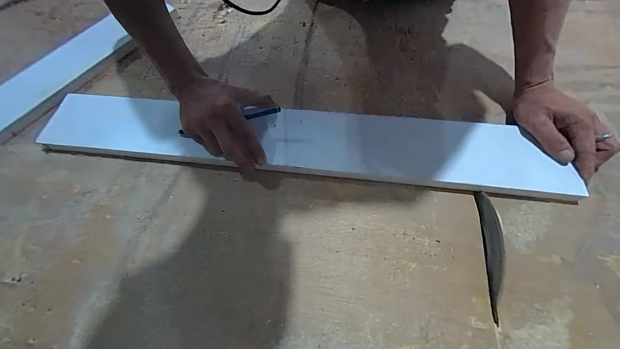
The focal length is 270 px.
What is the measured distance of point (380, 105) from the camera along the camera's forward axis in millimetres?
447

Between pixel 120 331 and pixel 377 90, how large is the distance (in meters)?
0.49

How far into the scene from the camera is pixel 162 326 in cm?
31.4

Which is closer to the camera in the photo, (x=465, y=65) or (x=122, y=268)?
(x=122, y=268)

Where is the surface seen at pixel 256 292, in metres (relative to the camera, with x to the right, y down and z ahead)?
(-0.065, 0.143, 0.326)

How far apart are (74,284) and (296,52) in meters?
0.49

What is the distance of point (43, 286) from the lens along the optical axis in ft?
1.14

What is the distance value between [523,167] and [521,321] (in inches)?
7.62

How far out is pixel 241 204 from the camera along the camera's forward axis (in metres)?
0.38

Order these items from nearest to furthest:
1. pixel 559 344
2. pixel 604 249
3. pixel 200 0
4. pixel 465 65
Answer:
pixel 559 344 < pixel 604 249 < pixel 465 65 < pixel 200 0

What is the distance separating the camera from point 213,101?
0.36 m

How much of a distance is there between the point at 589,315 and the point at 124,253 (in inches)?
21.95

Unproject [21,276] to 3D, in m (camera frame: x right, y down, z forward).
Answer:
(-0.378, 0.134, 0.354)

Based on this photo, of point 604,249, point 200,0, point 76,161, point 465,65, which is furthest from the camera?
point 200,0

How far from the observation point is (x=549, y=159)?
1.197 feet

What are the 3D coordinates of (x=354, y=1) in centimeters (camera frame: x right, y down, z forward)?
(9.0, -35.1, 54.8)

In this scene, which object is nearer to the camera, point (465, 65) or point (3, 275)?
point (3, 275)

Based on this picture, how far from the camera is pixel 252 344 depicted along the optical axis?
0.982 feet

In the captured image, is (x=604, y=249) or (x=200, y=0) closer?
(x=604, y=249)

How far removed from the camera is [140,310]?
0.33m

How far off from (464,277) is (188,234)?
354 mm

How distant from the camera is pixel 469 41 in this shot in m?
0.50

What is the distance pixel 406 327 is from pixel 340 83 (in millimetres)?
376
